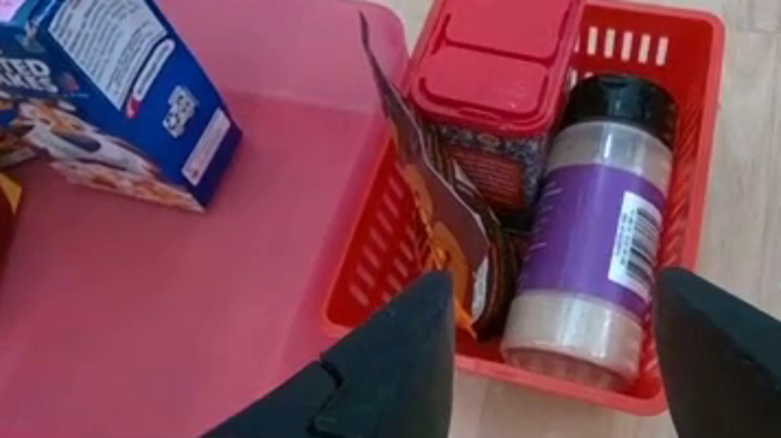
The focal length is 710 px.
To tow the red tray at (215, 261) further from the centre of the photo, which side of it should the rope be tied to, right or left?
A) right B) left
B) left
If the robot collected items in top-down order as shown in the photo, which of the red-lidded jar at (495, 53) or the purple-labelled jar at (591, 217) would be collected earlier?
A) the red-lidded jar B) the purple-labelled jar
A) the red-lidded jar
